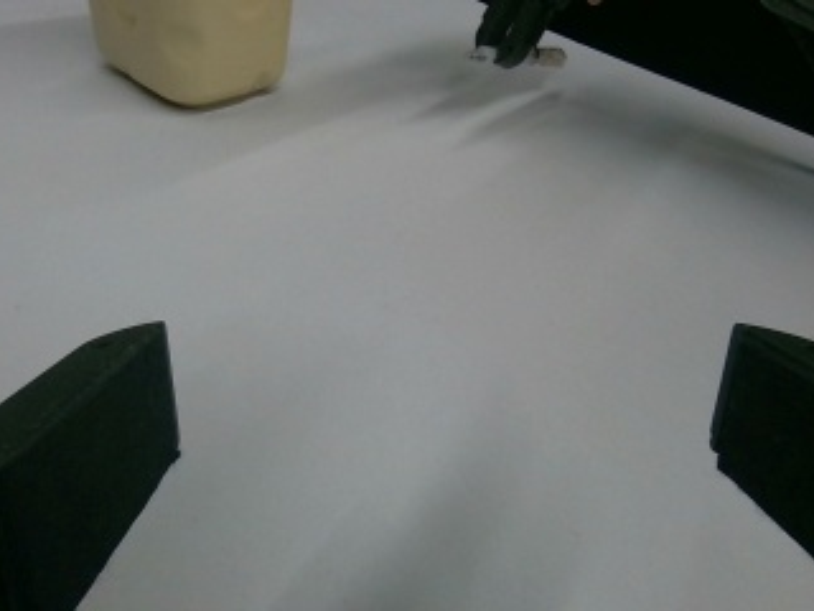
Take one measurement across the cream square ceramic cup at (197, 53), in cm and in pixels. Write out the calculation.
Actual size: about 9.5 cm
Edges: (103, 53), (286, 53)
Apparent size = 286 - 103 = 183 px
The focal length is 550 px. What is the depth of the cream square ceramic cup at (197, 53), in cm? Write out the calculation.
Distance = focal length * actual size / apparent size = 550 * 9.5 / 183 = 28.6 cm
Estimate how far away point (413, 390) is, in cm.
18.7
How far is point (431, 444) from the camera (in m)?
0.17
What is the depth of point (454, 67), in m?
0.42
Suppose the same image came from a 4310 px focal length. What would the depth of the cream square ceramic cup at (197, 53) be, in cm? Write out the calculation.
Distance = focal length * actual size / apparent size = 4310 * 9.5 / 183 = 223.7 cm
